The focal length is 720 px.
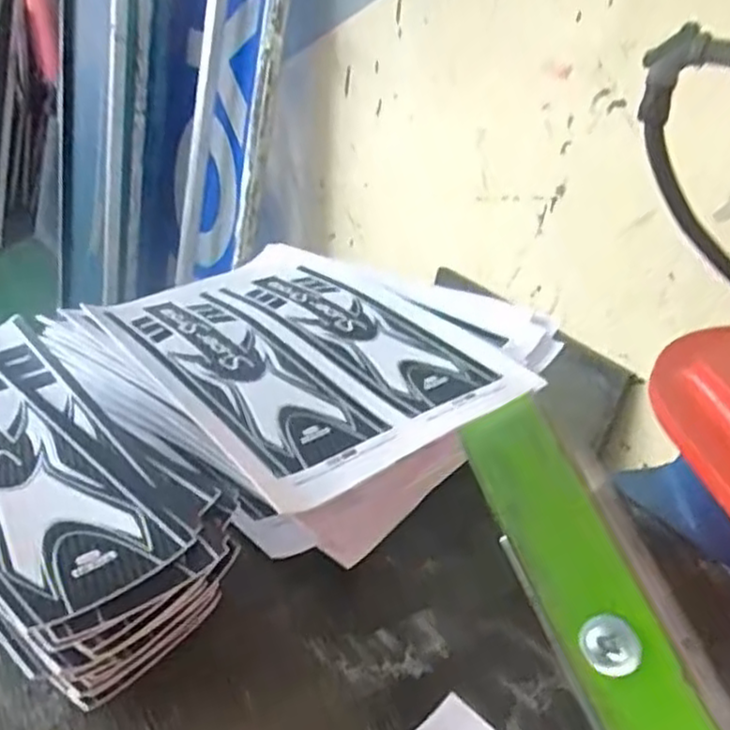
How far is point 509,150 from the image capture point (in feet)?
3.86

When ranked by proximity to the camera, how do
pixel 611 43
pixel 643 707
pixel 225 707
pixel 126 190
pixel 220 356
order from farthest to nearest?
1. pixel 126 190
2. pixel 611 43
3. pixel 220 356
4. pixel 225 707
5. pixel 643 707

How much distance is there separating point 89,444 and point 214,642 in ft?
0.44

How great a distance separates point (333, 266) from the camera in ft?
2.43

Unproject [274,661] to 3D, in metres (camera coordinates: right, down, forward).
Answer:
(-0.049, 0.160, 0.388)

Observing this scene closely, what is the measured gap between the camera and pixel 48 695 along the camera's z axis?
1.197ft

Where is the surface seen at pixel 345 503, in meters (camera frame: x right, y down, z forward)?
(-0.012, 0.086, 0.449)

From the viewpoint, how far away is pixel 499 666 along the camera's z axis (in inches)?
15.53

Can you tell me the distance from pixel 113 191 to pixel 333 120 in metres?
1.08

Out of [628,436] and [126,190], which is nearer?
[628,436]

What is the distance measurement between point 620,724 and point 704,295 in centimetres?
96.7

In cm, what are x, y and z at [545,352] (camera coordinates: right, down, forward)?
(14.3, -1.0, 57.1)

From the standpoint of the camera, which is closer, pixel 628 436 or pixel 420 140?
pixel 628 436

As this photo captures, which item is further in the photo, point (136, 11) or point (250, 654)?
point (136, 11)

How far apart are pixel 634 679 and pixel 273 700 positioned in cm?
28.9

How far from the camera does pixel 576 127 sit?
1.08m

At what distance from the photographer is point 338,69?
1.59 metres

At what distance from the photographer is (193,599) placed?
0.38m

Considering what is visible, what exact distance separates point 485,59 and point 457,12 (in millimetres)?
91

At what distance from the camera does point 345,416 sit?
488 millimetres

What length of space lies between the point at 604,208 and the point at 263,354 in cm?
71.6

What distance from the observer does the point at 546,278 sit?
3.960 ft

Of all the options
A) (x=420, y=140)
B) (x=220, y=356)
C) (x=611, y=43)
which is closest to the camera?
(x=220, y=356)
